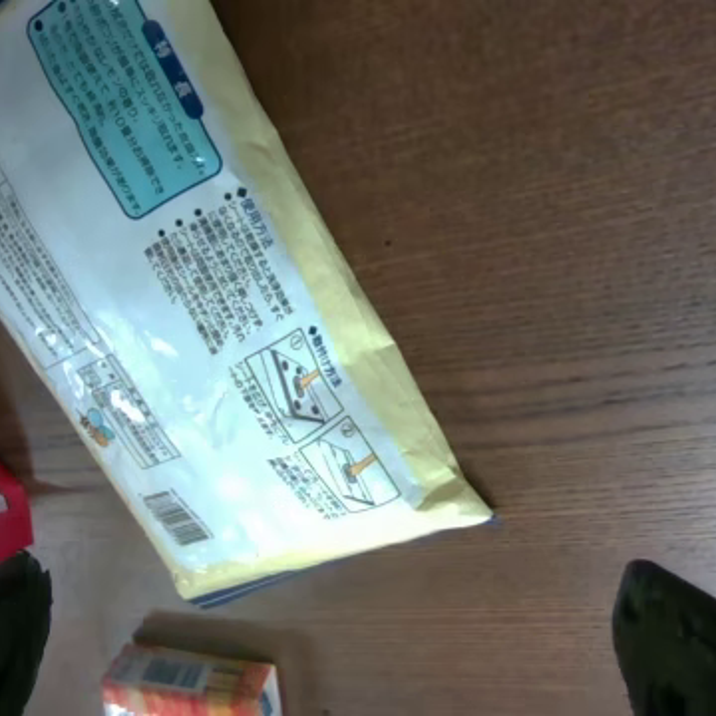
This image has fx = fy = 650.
**Question:** What is the depth of the orange box at (164,683) relative to the packet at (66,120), as seen from the camera: closer or farther?
**Answer:** Farther

**Question:** In the camera image, which side of the packet is the hand on: right or left?
**Answer:** Right

**Question:** Are the fingertips left or right of the orange box at (164,683) from this viewpoint?
**Answer:** Right

**Question:** The orange box at (164,683) remains still. In the picture, must the packet travel down or up to get to it?
**Answer:** Down

